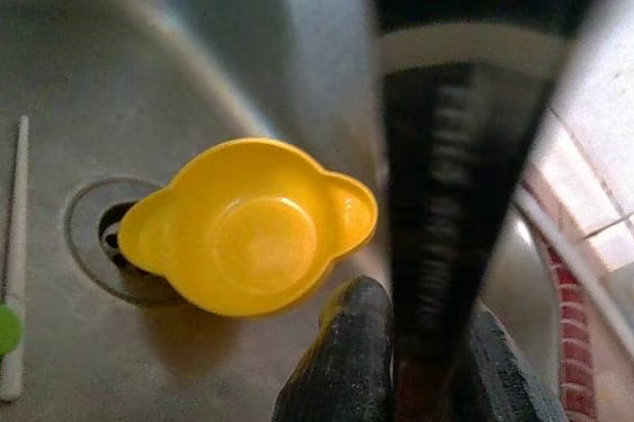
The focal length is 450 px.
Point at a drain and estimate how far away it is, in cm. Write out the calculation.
Location: (96, 211)
Edges: (106, 180), (128, 301)
Size in the image = √((128 - 106)² + (301 - 180)²) = 123 px
Actual size ≈ 7.4 cm
Depth = focal length · actual size / size in the image = 450 · 7.4 / 123 = 27.1 cm
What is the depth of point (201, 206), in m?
0.256
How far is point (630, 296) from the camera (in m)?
0.321
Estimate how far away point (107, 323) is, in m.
0.244
